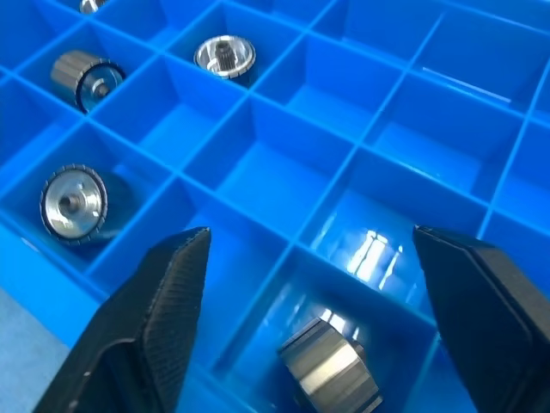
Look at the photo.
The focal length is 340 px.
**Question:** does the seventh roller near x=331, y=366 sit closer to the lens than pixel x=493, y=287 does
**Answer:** no

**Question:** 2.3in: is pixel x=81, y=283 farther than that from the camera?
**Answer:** yes

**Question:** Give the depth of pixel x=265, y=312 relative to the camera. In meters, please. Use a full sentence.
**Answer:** In camera coordinates, pixel x=265, y=312 has a depth of 0.136m.

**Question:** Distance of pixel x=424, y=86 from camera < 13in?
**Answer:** yes

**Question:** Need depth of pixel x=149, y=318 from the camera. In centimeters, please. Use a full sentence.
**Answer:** Measured from the camera, pixel x=149, y=318 is 6.2cm away.

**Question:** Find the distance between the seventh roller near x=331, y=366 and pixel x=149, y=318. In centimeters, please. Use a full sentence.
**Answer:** The distance from the seventh roller near x=331, y=366 to pixel x=149, y=318 is 6.6cm.

